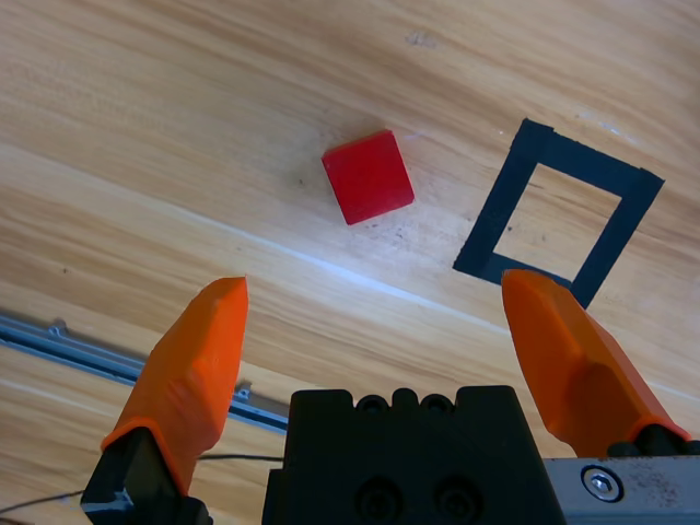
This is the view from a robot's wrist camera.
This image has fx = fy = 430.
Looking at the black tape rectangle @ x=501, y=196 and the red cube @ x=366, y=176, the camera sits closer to the red cube.
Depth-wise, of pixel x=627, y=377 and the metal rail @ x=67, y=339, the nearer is pixel x=627, y=377.
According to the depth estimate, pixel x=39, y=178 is 26.8 centimeters from the camera.
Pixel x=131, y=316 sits 29.8 centimeters from the camera.
